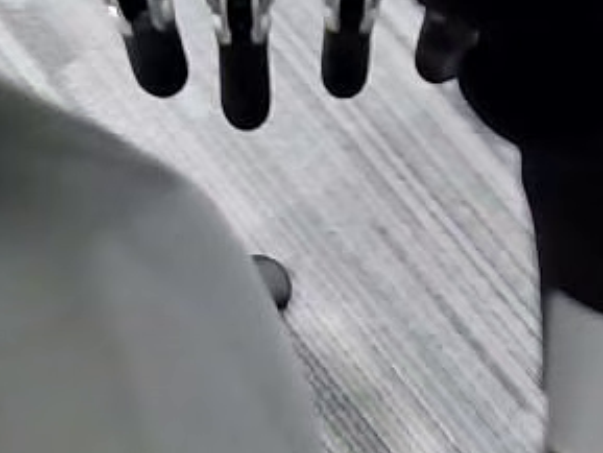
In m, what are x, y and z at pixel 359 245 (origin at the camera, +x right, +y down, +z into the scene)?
(0.050, 0.015, 0.530)

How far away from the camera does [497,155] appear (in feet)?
1.826

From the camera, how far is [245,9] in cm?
14.0

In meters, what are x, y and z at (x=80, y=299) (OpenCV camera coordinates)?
(-0.051, 0.017, 0.146)

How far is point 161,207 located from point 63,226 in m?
0.039

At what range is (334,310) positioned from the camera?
0.518 m

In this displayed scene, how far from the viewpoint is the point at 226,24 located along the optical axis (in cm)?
14.4

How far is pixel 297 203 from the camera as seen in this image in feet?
1.741

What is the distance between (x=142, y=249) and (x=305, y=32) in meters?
0.430

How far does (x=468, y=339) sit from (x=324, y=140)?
20.8cm

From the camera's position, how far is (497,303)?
535mm

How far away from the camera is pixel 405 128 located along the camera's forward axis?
0.552m

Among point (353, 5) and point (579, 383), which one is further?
point (353, 5)

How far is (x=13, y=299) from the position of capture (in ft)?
0.432

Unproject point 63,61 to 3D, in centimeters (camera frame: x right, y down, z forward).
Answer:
(-19.9, -13.9, 53.1)

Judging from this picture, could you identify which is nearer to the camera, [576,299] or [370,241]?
[576,299]

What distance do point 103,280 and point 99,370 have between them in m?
0.021

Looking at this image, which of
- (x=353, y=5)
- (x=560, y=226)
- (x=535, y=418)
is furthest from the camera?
(x=535, y=418)

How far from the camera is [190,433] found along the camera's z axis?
0.564 feet

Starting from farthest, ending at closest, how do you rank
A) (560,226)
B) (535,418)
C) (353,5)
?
(535,418) → (353,5) → (560,226)

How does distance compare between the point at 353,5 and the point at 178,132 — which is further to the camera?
the point at 178,132

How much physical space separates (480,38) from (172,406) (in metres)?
0.136

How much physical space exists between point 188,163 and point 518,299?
0.304m
